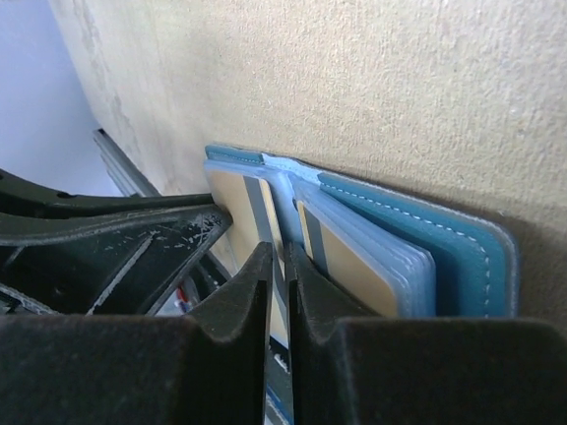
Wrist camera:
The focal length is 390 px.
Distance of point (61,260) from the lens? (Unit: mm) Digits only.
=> 170
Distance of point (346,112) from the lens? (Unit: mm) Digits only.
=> 98
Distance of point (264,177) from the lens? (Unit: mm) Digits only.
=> 138
